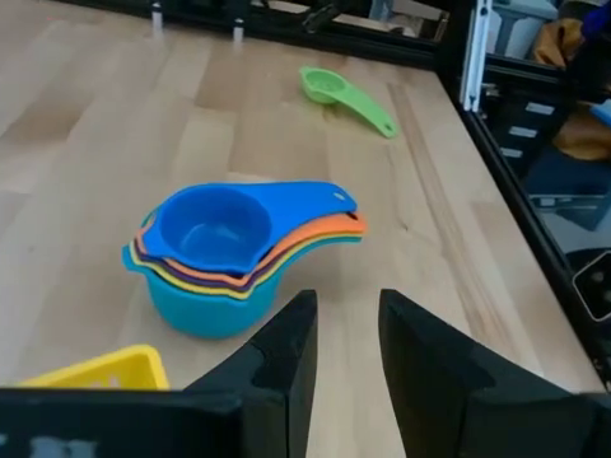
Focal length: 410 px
**Estimate the distance that separates the spot at pixel (x=52, y=115) and the spot at pixel (x=418, y=66).
(a) 310 millimetres (b) 497 millimetres**
(b) 497 millimetres

**what is distance between the spot at pixel (x=140, y=22) and the spot at pixel (x=54, y=130)
(a) 139 millimetres (b) 267 millimetres**
(b) 267 millimetres

**Q: distance between the spot at pixel (x=41, y=187) and the spot at pixel (x=321, y=395)?
(a) 257 millimetres (b) 396 millimetres**
(a) 257 millimetres

**What depth does the camera see the spot at pixel (x=321, y=395) at?
(a) 72 millimetres (b) 108 millimetres (c) 161 millimetres (d) 240 millimetres**
(d) 240 millimetres

**Let me know the depth of the spot at pixel (x=245, y=256).
(a) 427 millimetres (b) 785 millimetres (c) 232 millimetres**
(c) 232 millimetres

**From where this photo was taken, how far away is the spot at pixel (x=52, y=115)?
(a) 800 millimetres (b) 550 millimetres (c) 378 millimetres**
(c) 378 millimetres

**depth check: the spot at pixel (x=140, y=22) vs the spot at pixel (x=54, y=130), which is farther
(a) the spot at pixel (x=140, y=22) (b) the spot at pixel (x=54, y=130)**
(a) the spot at pixel (x=140, y=22)

